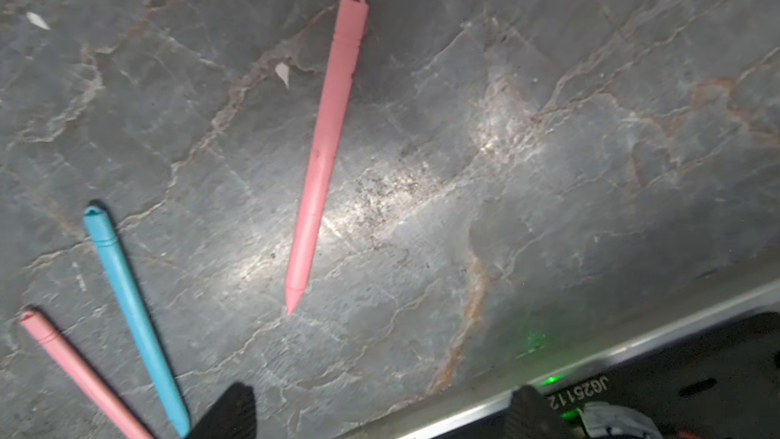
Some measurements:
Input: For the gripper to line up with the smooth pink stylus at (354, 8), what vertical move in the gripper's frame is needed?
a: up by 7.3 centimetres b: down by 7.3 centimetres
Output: a
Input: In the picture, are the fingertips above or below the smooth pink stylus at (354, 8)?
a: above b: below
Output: b
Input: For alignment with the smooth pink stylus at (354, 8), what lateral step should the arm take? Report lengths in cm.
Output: left by 1.3 centimetres
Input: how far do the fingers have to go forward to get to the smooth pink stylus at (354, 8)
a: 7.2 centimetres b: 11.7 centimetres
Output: a
